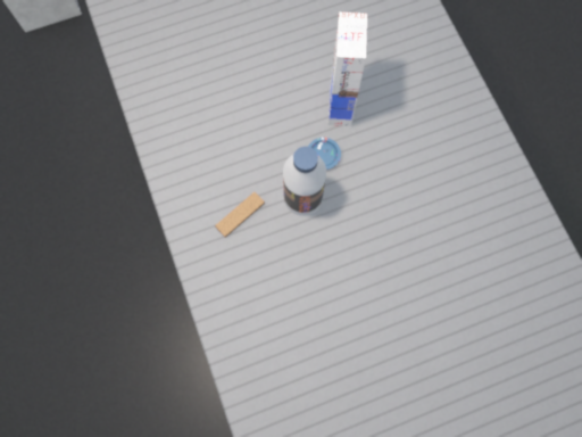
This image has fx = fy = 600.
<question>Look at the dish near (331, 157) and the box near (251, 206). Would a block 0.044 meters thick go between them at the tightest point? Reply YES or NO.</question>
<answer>YES.</answer>
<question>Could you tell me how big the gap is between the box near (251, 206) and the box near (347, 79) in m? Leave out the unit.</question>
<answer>0.151</answer>
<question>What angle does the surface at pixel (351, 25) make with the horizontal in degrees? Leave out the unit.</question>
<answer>0</answer>
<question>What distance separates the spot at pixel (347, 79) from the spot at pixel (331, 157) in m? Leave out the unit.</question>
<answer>0.142</answer>
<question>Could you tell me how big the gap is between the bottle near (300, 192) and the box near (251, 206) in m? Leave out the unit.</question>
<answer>0.028</answer>
